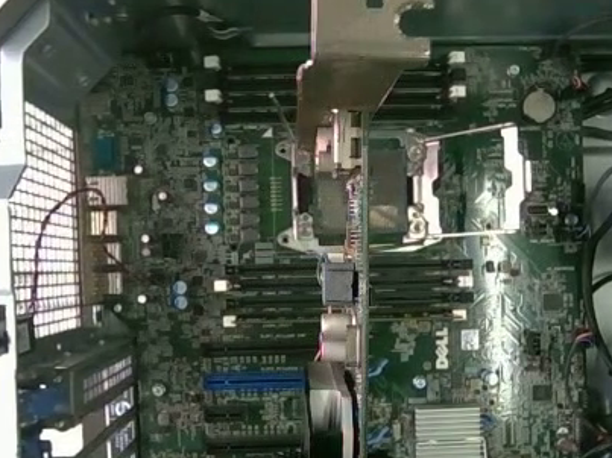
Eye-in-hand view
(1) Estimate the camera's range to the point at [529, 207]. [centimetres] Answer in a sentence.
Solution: The z-distance from the camera to the point at [529, 207] is 36.7 cm.
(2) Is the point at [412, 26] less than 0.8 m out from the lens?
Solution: Yes.
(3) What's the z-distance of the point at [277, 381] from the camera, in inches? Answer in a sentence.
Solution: The point at [277, 381] sits 14.5 in from the camera.
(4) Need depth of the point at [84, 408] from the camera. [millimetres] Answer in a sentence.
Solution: The point at [84, 408] sits 274 mm from the camera.
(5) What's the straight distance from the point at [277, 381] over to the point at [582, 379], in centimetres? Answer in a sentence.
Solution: The point at [582, 379] lies at a distance from the point at [277, 381] of about 19.5 cm.
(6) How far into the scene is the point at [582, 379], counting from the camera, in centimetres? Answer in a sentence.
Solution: The depth of the point at [582, 379] is 37.3 cm.
